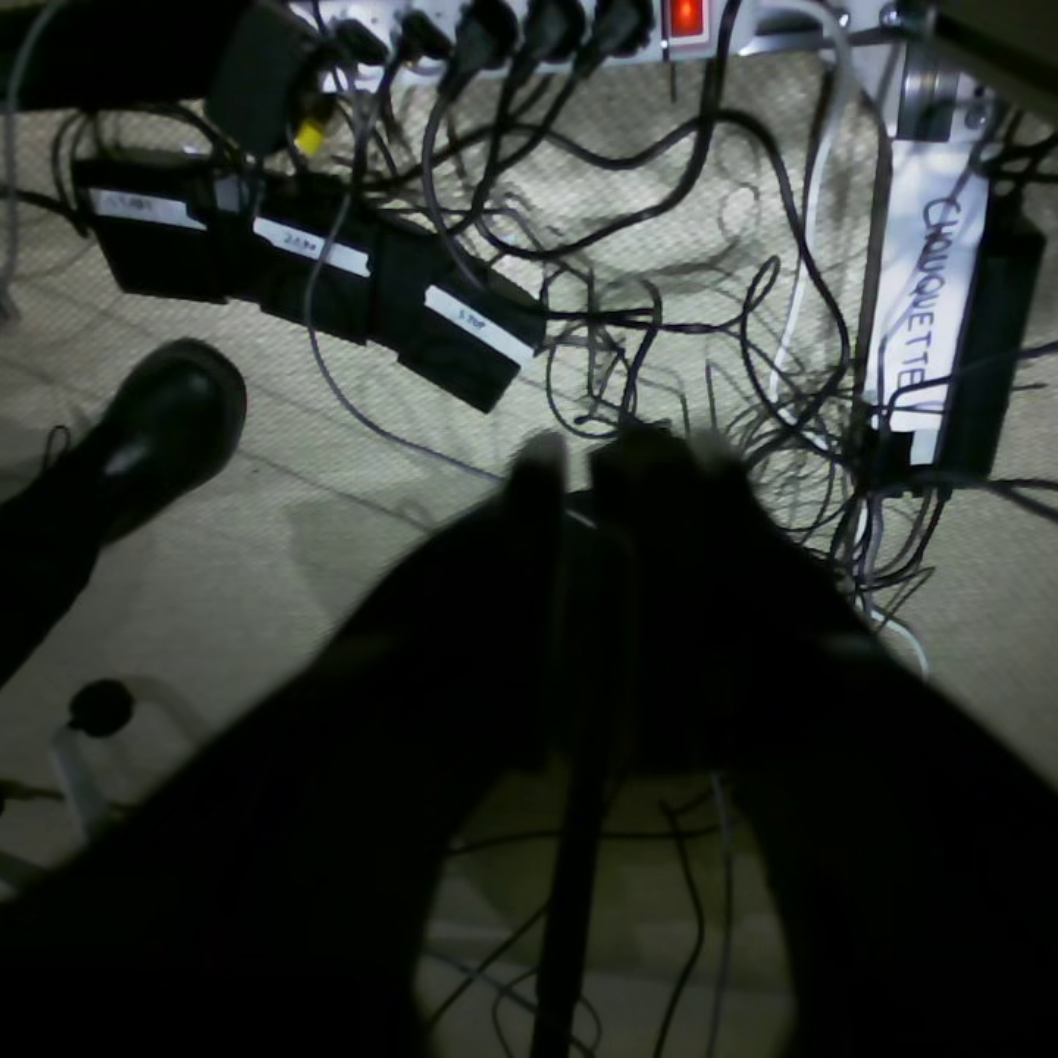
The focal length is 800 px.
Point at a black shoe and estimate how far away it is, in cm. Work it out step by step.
Location: (162, 420)
Edges: (97, 473), (240, 374)
Size in the image = √((240 − 97)² + (473 − 374)²) = 174 px
Physical size ≈ 16.3 cm
Depth = focal length × physical size ÷ size in the image = 800 × 16.3 ÷ 174 = 74.9 cm
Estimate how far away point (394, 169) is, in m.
0.565
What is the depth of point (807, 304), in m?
0.632
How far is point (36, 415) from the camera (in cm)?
82.4
